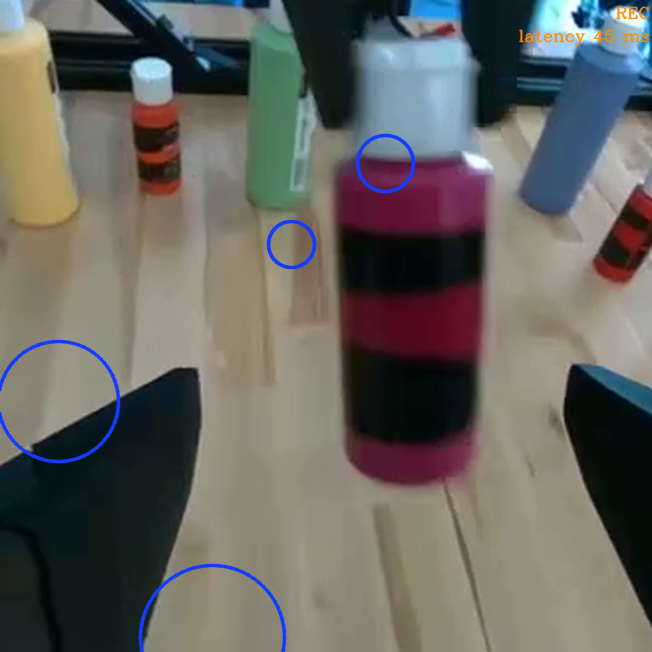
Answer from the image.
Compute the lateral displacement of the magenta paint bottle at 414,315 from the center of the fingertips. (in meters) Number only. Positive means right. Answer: 0.005
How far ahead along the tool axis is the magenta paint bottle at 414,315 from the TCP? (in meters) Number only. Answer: 0.027
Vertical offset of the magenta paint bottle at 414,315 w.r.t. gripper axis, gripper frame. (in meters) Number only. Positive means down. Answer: -0.004
